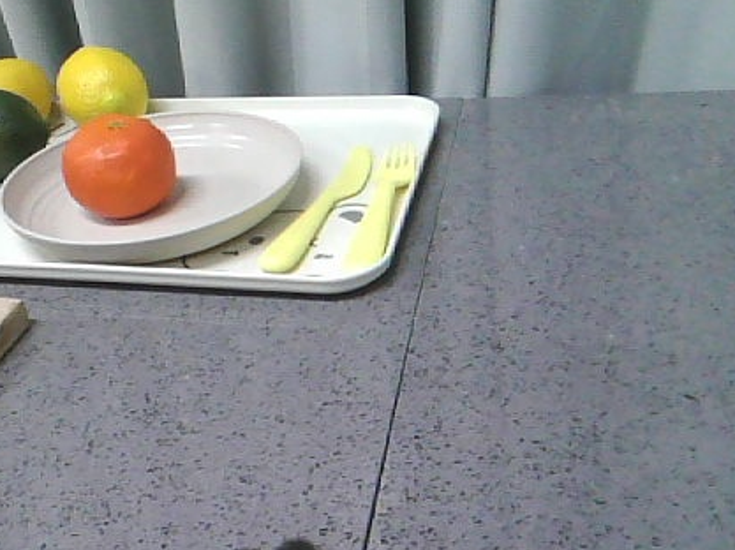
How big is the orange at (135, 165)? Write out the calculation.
Physical size ≈ 7.0 cm
Edges: (62, 165), (175, 165)
Apparent size = 175 − 62 = 113 px
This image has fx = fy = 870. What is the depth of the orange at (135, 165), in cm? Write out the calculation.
Depth = focal length × physical size / apparent size = 870 × 7.0 / 113 = 53.9 cm
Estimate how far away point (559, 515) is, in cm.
33.3
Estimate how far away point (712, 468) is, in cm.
34.3
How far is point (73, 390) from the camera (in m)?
0.43
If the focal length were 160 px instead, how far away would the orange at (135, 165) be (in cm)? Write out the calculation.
Depth = focal length × physical size / apparent size = 160 × 7.0 / 113 = 9.9 cm
